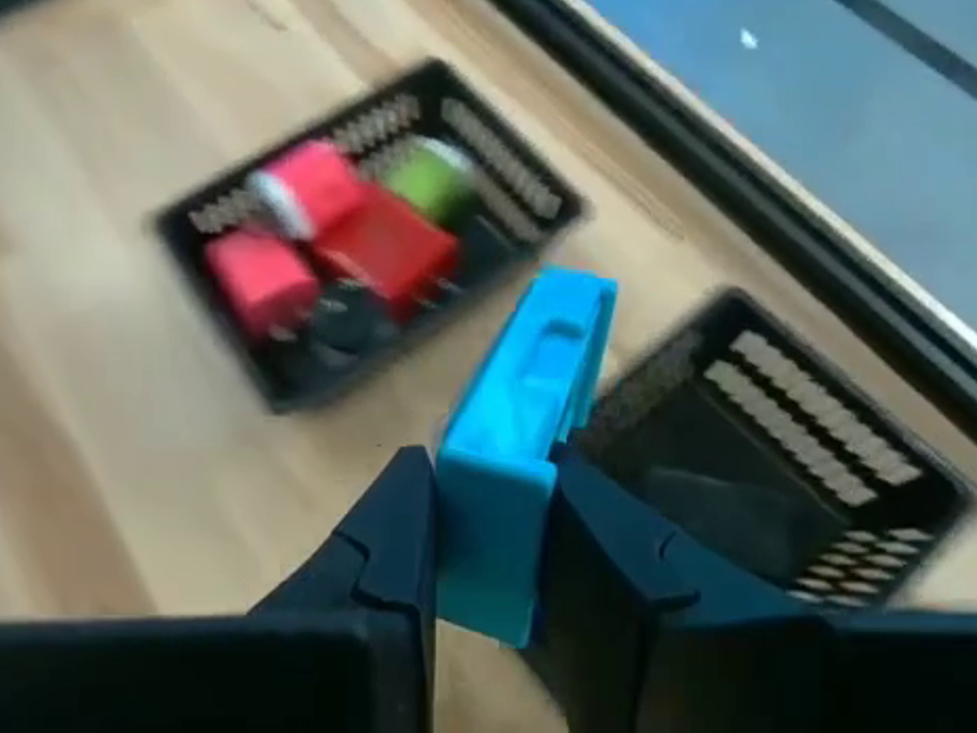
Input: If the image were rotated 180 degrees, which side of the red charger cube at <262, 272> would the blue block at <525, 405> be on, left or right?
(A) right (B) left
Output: (B)
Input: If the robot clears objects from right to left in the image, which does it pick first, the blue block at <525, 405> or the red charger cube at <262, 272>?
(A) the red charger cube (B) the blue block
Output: (B)
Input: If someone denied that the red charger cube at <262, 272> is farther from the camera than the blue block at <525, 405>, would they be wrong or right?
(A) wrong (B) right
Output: (A)
